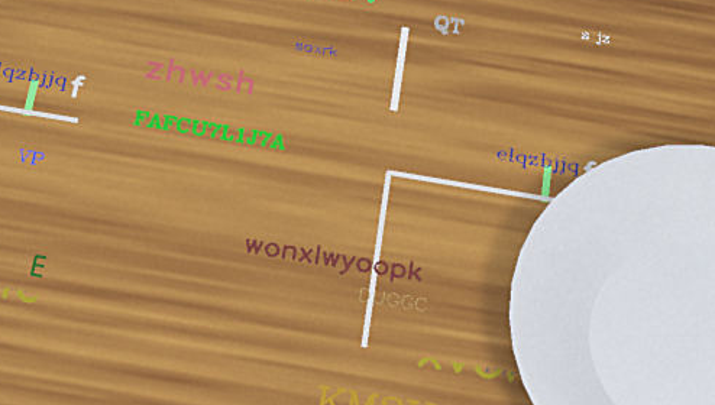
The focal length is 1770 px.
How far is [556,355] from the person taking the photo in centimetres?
60.7

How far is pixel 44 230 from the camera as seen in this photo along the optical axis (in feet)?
2.036

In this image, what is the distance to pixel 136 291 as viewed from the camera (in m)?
0.614

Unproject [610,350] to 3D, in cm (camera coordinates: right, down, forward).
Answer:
(8.8, 5.2, 61.9)

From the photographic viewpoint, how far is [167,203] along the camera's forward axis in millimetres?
630

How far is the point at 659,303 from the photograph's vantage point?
2.062 feet

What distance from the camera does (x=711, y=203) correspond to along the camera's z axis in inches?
25.17

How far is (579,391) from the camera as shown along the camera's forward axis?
604mm

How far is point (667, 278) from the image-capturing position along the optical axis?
0.633 meters

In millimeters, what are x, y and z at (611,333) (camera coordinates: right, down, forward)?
(89, 46, 622)

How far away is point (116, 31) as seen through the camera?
2.158ft

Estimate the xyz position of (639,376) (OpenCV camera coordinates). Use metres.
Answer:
(0.098, 0.061, 0.616)
